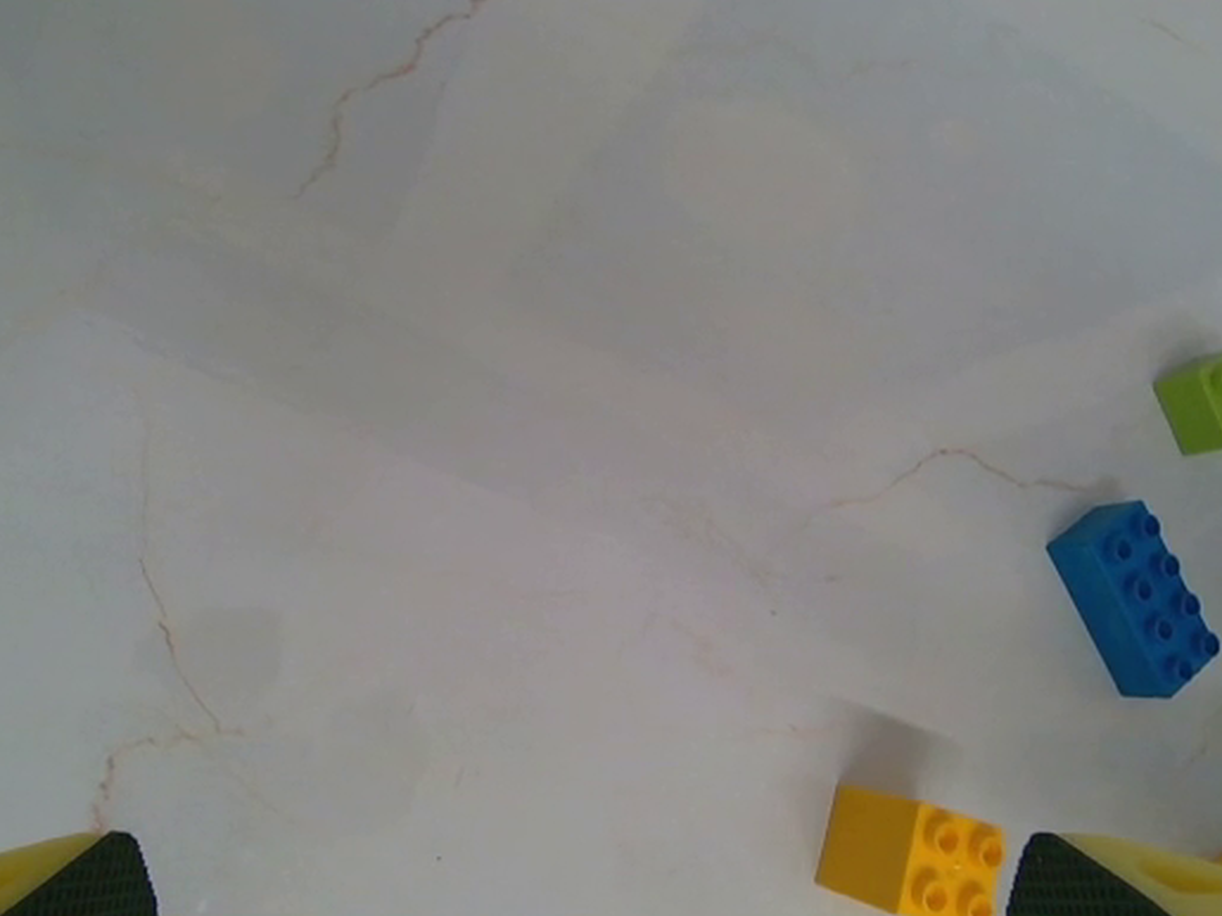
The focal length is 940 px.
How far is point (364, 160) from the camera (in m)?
0.262
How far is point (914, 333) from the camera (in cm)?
32.2
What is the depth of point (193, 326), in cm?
24.1
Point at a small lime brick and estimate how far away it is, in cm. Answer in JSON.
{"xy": [1216, 397], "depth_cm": 34.5}
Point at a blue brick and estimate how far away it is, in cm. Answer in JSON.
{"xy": [1121, 575], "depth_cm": 31.7}
